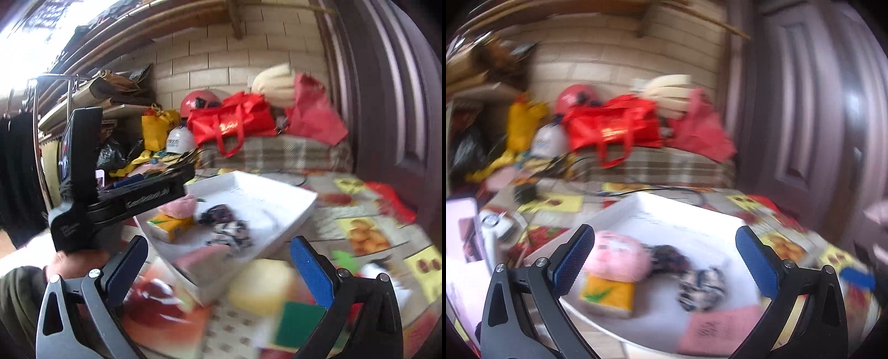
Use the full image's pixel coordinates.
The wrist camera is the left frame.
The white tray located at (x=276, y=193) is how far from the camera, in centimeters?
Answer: Approximately 38.8 centimeters.
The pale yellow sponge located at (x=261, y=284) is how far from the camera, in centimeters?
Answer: Approximately 13.6 centimeters.
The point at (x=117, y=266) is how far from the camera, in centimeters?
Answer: Approximately 7.0 centimeters.
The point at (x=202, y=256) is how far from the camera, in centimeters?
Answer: Approximately 15.1 centimeters.
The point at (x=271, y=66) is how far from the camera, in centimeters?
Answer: Approximately 86.3 centimeters.
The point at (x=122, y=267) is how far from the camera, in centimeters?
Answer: Approximately 7.2 centimeters.
